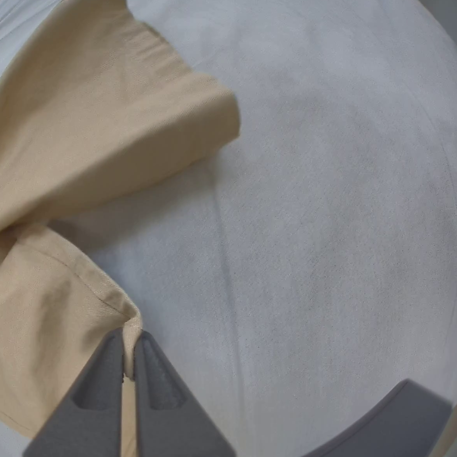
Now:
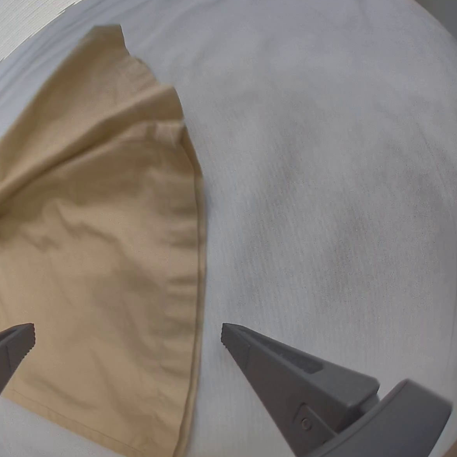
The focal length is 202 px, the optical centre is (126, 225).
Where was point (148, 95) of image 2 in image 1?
[203, 89]
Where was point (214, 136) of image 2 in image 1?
[275, 152]
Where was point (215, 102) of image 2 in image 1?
[268, 102]
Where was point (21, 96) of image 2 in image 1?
out of view
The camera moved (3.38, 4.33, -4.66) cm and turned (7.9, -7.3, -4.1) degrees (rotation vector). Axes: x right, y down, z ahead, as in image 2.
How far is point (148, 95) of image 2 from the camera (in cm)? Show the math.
Same point in image 1: (203, 89)
Lens distortion: too large to triangulate
Depth ≈ 12.7 cm
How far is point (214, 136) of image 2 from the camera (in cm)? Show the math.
Same point in image 1: (275, 152)
Lens distortion: too large to triangulate
Depth ≈ 13.5 cm
